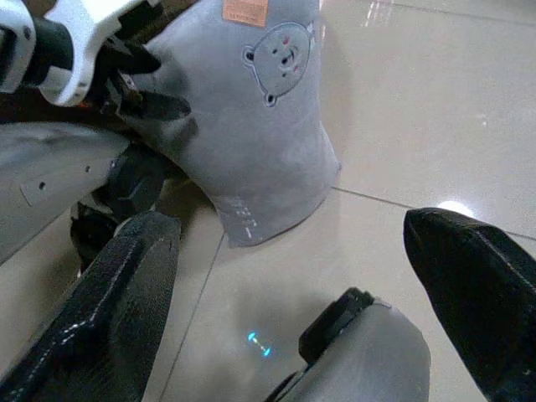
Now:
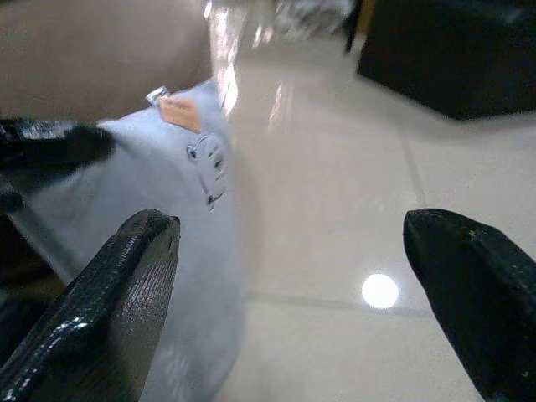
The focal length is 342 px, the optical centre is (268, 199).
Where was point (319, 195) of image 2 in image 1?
[417, 97]
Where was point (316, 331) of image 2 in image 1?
[385, 231]
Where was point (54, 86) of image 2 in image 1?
out of view
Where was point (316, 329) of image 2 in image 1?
[387, 229]
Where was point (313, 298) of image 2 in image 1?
[389, 201]
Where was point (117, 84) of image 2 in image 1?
out of view
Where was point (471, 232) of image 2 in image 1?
on the gripper
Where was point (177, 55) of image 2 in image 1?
out of view
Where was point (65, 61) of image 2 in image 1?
out of view
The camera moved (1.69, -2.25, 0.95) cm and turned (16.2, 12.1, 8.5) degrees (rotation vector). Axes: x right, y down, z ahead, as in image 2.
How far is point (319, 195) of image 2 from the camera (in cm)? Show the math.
In image 1: (417, 97)
Lens distortion: small
Without the rotation = (417, 97) rotated by (-16.2, -12.1, -8.5) degrees = (324, 186)
Shift in y = 186 - 195 = -9 px, too small to triangulate
Depth by eye ≈ 78.1 cm
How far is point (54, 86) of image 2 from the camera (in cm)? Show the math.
In image 1: out of view, so can't triangulate
Depth by eye ≈ 36.0 cm
